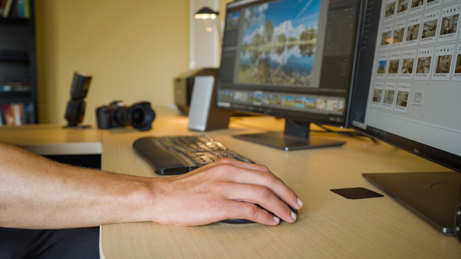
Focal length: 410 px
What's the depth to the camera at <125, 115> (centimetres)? 126.9 centimeters
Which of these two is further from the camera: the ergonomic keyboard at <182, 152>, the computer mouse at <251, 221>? the ergonomic keyboard
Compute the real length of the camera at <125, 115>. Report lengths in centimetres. 18.7 centimeters
